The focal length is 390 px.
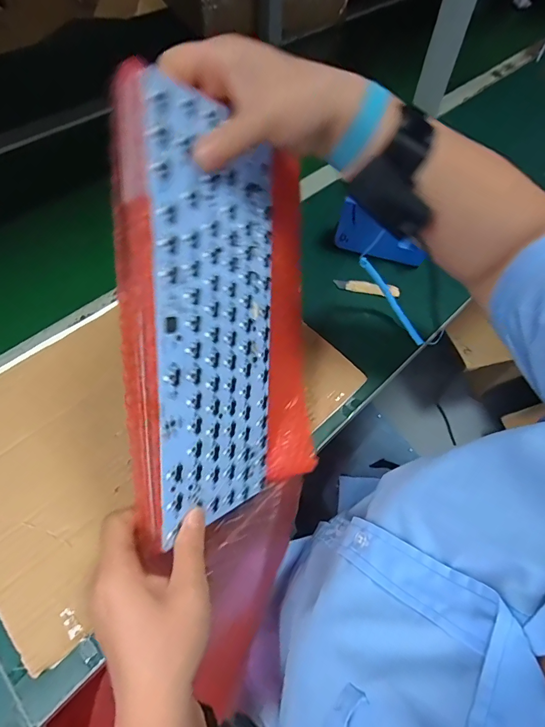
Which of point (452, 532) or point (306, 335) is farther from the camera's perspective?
point (306, 335)

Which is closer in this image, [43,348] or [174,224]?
[174,224]

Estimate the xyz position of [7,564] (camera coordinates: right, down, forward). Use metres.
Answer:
(-0.238, 0.181, 0.351)

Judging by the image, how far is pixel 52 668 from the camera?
316 mm

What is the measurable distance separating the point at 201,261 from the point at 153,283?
0.041 metres

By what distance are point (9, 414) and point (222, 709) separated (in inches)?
16.41

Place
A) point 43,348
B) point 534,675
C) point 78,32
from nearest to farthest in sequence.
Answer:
point 534,675 → point 43,348 → point 78,32

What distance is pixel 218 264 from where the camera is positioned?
0.941ft

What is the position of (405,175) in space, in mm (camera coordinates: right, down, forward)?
(102, -145, 301)

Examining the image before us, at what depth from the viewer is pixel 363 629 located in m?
0.226

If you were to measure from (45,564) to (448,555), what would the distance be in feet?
1.110

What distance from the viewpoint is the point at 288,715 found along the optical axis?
22.1 centimetres

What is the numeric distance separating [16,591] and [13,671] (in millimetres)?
58

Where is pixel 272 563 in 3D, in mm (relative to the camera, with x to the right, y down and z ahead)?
(0, 224, 437)

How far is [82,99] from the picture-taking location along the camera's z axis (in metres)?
1.180

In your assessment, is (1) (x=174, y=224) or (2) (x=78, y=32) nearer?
(1) (x=174, y=224)

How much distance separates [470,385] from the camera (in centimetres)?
125.5

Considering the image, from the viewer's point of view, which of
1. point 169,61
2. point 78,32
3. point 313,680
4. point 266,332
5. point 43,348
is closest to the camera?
point 313,680

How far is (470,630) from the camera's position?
0.197 metres

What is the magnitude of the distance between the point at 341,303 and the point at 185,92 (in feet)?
1.071

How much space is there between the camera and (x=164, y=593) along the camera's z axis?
0.861 ft

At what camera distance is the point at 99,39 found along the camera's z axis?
3.569 ft

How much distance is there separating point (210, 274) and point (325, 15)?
107.3 centimetres
